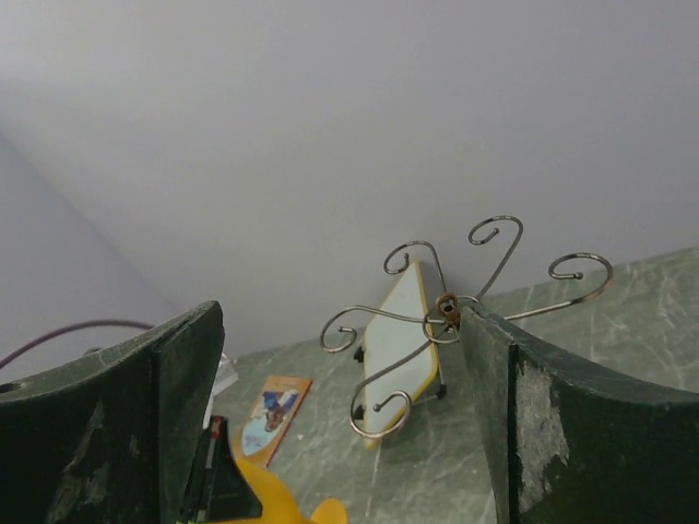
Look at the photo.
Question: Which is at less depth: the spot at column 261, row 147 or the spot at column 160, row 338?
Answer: the spot at column 160, row 338

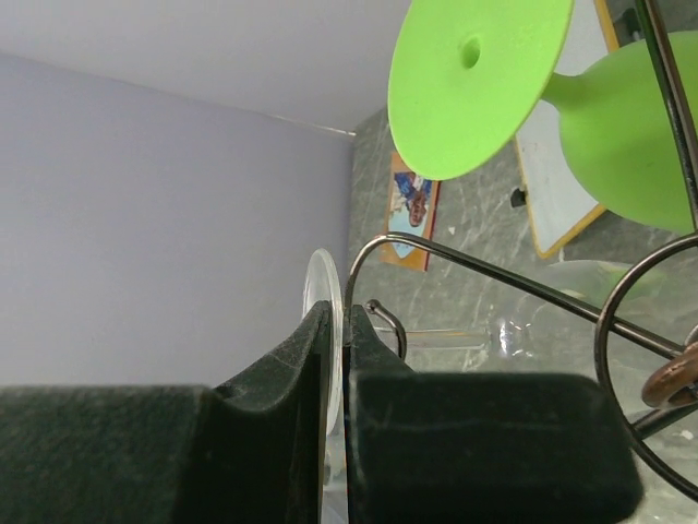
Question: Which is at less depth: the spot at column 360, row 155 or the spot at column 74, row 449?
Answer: the spot at column 74, row 449

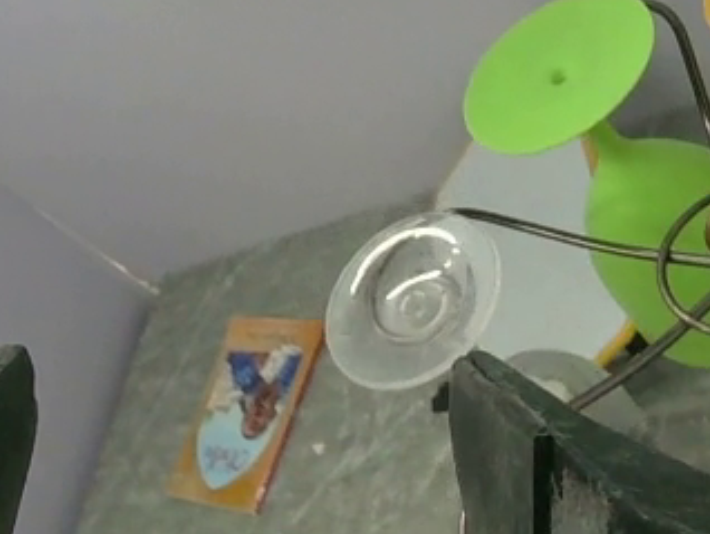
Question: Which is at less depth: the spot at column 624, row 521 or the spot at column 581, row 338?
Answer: the spot at column 624, row 521

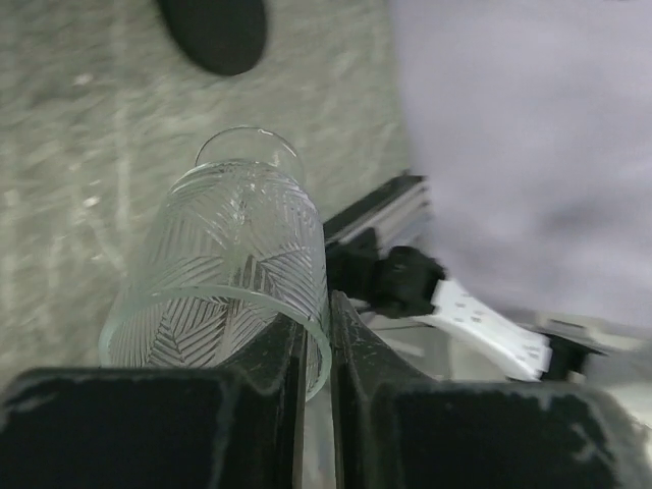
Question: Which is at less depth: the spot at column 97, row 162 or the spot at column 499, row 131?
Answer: the spot at column 97, row 162

